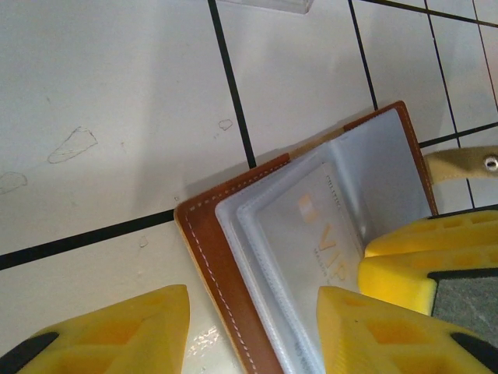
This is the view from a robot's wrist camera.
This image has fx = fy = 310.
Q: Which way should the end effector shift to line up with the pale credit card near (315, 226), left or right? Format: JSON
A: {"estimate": "right"}
